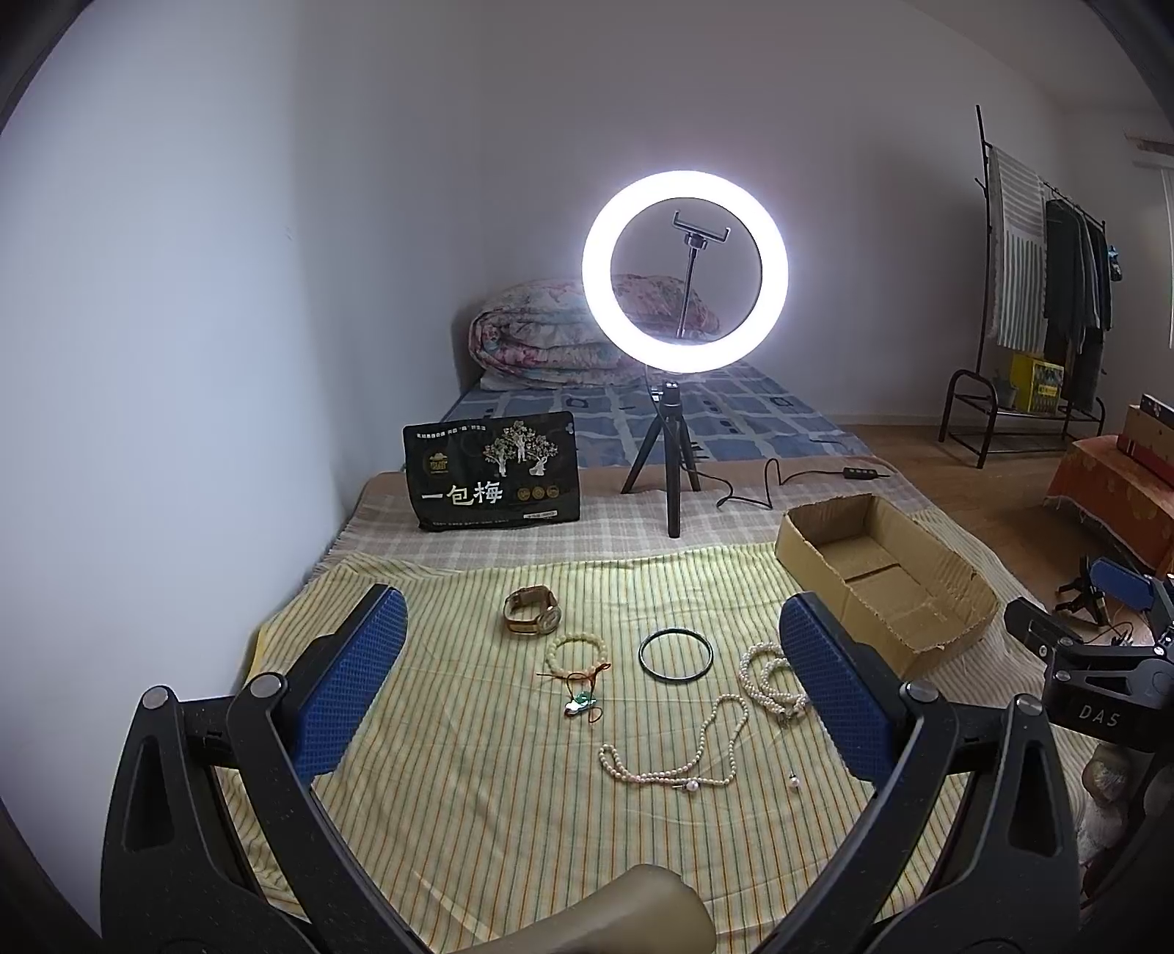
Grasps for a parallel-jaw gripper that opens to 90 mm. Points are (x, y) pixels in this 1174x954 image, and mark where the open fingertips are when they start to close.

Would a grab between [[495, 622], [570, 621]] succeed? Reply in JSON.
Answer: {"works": true}

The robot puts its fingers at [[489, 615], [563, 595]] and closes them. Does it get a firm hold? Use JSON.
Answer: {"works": true}

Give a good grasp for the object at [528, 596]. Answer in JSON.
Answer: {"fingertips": [[495, 616], [569, 608]]}

